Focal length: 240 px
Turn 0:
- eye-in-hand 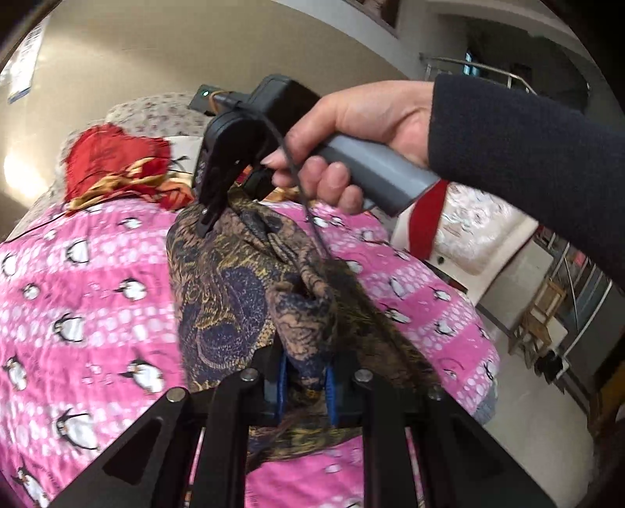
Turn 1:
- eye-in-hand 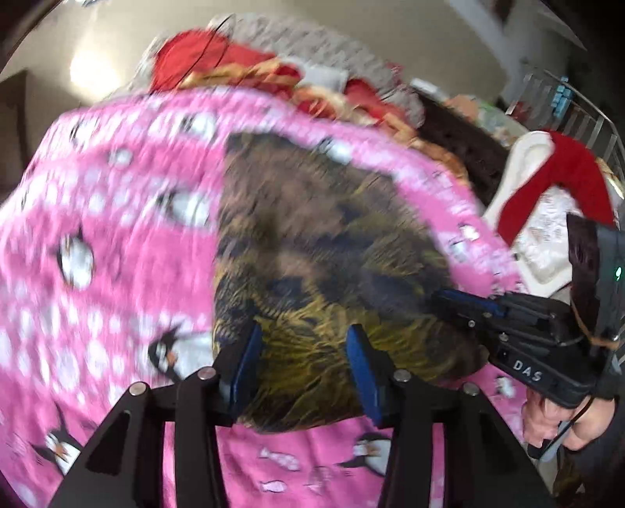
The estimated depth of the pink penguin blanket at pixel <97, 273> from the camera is 12 cm.
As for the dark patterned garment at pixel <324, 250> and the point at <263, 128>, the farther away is the point at <263, 128>.
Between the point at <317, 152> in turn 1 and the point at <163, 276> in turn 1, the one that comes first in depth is the point at <163, 276> in turn 1.
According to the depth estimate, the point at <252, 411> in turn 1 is 9 cm from the camera.
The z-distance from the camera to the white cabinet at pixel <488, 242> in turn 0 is 56 cm.
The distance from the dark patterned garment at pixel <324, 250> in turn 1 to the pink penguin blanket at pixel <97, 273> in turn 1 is 17 cm.
